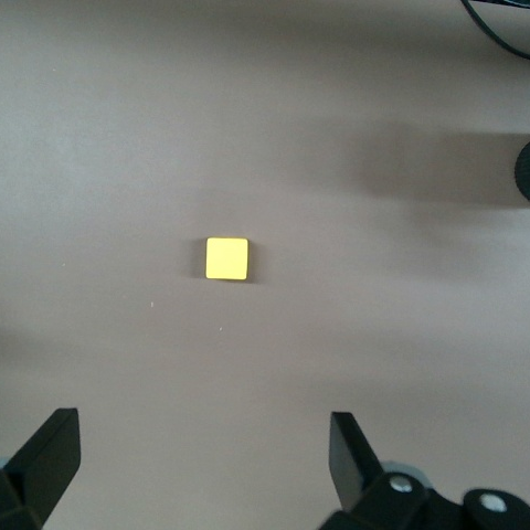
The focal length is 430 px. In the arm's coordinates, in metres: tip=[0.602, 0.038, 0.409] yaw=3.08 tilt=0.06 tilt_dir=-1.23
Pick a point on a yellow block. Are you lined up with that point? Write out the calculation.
Yellow block: at (228, 253)
Where the gripper would land: (233, 292)
Offset right in the picture ≈ -0.004 m
Offset up in the picture ≈ 0.055 m
Picture right, in the arm's axes = (cos(yaw), sin(yaw)) = (cos(3.08), sin(3.08)) = (-0.998, 0.062)
Picture up, in the arm's axes = (-sin(yaw), cos(yaw)) = (-0.062, -0.998)
Move = offset right · picture right + offset up · picture up = -0.004 · (-0.998, 0.062) + 0.055 · (-0.062, -0.998) = (0.001, -0.055) m
New position = tip + move = (0.602, 0.038) + (0.001, -0.055) = (0.603, -0.017) m
Length of the move = √(0.001² + (-0.055)²) = 0.055 m
Lined up (within 0.02 m)? 0.055 ≥ 0.02, so no
